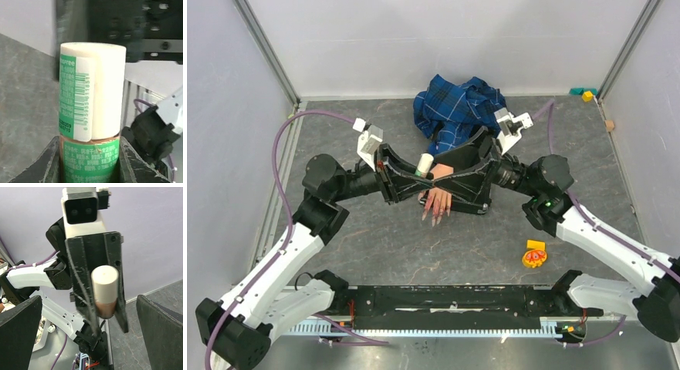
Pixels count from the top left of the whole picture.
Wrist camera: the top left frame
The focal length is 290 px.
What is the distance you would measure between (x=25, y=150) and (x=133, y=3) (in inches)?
16.92

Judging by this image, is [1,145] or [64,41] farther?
[1,145]

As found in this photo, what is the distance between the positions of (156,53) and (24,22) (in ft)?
2.229

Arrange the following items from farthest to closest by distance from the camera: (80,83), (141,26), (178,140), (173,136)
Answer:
(178,140)
(173,136)
(141,26)
(80,83)

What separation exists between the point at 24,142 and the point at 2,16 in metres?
0.416

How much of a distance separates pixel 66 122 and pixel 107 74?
23mm

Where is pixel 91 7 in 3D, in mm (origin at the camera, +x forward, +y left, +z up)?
(200, 0, 56)

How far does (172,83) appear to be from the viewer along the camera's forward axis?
2.844 feet

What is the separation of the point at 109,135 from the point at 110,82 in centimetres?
2.0

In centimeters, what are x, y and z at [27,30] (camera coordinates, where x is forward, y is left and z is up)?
(83.7, 18.1, 17.2)

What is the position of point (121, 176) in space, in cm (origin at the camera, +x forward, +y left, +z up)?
(10.5, -1.1, -3.1)

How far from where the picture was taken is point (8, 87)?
2.190ft

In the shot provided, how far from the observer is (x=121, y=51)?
0.099 meters

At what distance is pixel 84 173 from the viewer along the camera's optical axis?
105 mm

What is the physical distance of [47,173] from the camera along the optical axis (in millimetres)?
95

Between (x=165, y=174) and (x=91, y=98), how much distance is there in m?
0.606

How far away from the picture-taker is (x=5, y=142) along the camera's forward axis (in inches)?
21.75

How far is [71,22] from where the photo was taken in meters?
0.148

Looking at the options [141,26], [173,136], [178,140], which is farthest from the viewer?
[178,140]

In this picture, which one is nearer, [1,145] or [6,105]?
[1,145]

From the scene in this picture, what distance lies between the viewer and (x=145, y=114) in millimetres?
555

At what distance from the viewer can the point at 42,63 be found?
0.785 metres

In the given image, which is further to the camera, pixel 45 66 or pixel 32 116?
pixel 45 66
